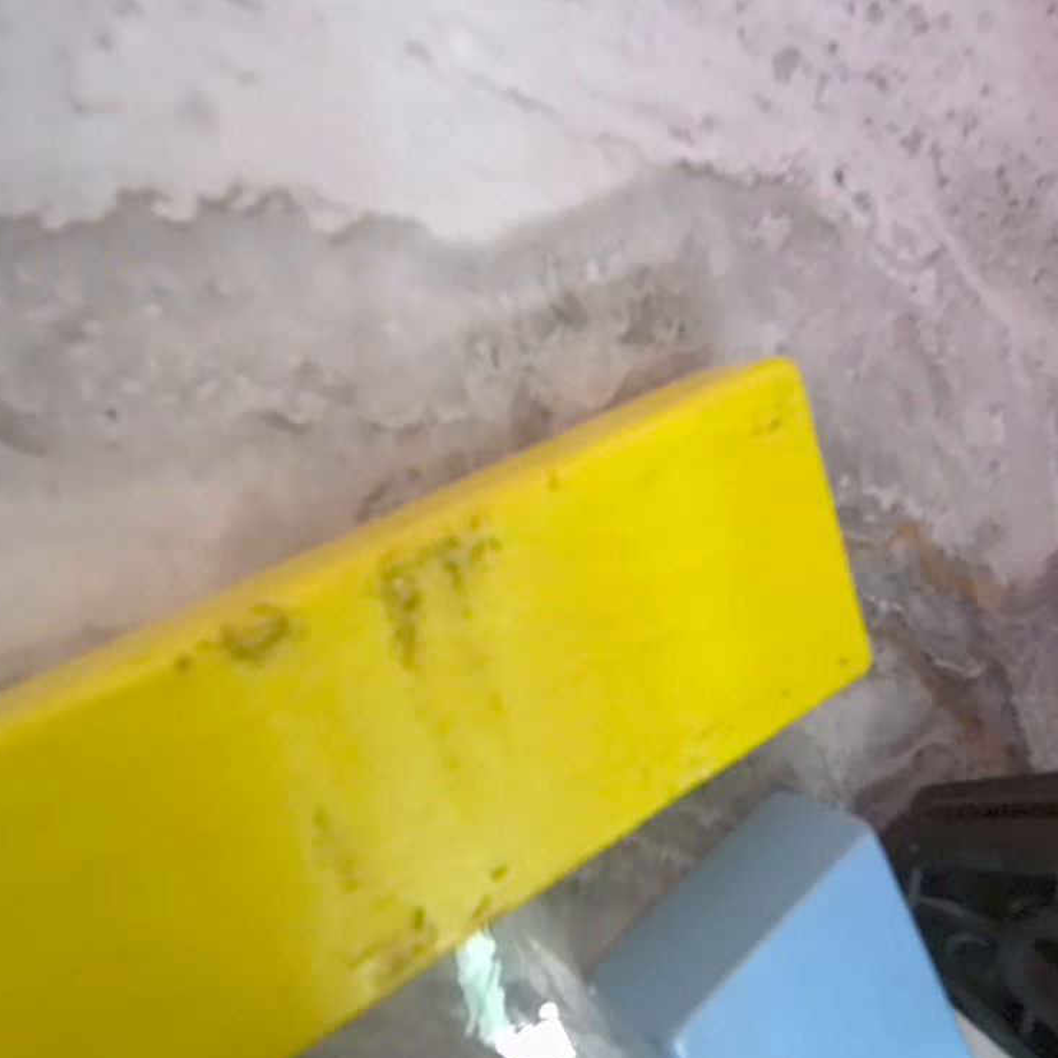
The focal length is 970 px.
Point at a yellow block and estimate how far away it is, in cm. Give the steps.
Position in the image: (194, 846)
Opposite edges: (132, 634), (377, 1001)
Size in pixels = √((377 - 132)² + (1001 - 634)²) = 441 px
Actual size ≈ 2.9 cm
Depth = focal length · actual size / size in pixels = 970 · 2.9 / 441 = 6.4 cm
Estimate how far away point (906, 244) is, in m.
0.106
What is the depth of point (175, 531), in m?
0.074
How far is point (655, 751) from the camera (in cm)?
8.0
